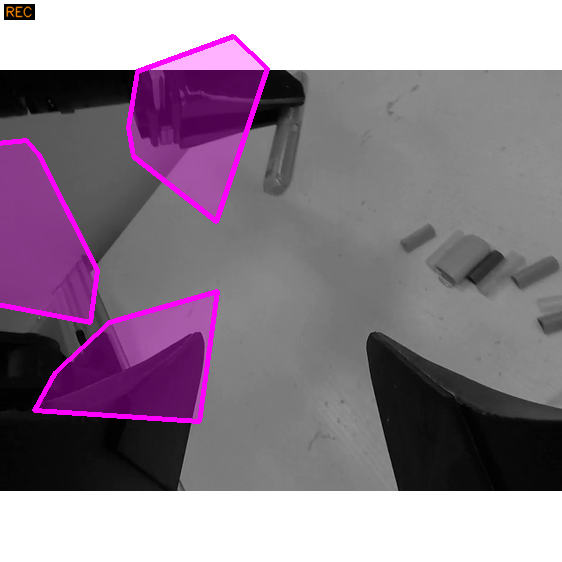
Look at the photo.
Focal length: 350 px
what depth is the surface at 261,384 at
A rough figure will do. approximately 352 millimetres
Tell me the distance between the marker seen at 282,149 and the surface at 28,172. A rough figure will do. approximately 495 millimetres
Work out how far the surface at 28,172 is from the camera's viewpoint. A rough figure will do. approximately 511 millimetres
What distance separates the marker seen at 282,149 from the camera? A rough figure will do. approximately 213 millimetres
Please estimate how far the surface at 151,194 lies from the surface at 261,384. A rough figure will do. approximately 458 millimetres
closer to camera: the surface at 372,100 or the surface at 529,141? the surface at 529,141
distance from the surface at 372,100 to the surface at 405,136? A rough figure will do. approximately 79 millimetres
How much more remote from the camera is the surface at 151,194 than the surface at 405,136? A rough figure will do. approximately 269 millimetres
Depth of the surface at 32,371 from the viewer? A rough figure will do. approximately 349 millimetres
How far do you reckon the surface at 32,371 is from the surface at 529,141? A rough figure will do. approximately 524 millimetres
